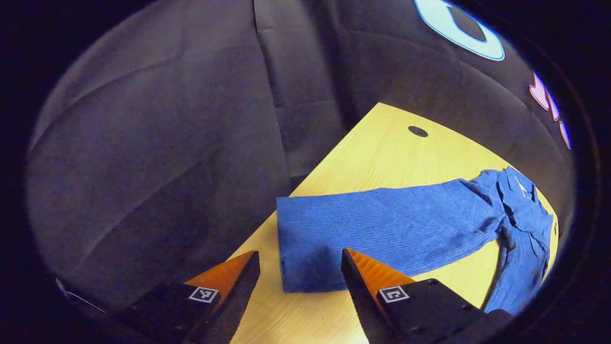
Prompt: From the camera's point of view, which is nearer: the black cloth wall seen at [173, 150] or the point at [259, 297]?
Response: The point at [259, 297]

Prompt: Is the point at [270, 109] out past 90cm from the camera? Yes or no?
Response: No

